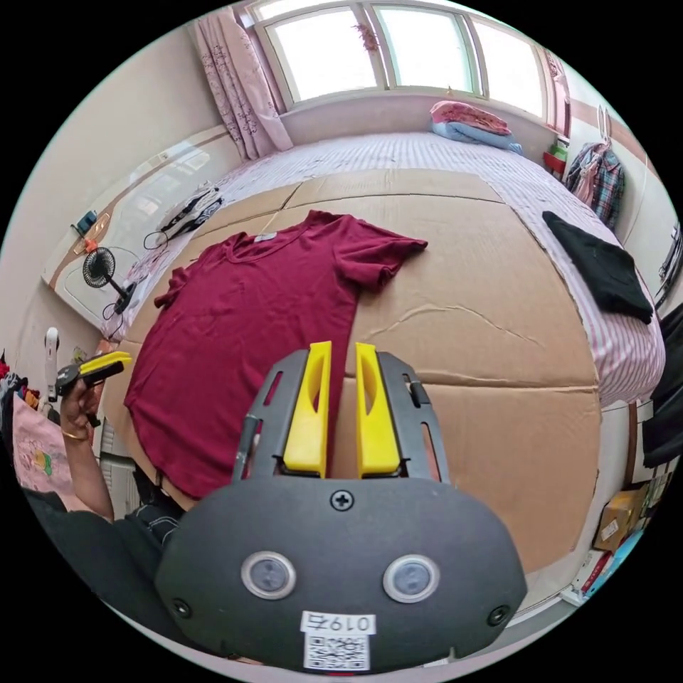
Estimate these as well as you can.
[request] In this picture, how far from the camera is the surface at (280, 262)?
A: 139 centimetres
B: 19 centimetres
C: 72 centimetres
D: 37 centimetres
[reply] D
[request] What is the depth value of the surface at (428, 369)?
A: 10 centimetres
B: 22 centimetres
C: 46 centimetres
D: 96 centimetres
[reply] B
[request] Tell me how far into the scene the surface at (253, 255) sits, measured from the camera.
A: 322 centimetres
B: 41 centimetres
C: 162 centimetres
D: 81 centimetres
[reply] B
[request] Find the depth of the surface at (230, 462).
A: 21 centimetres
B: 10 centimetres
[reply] A
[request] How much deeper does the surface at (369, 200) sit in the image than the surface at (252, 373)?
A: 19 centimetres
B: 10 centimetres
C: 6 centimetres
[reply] A
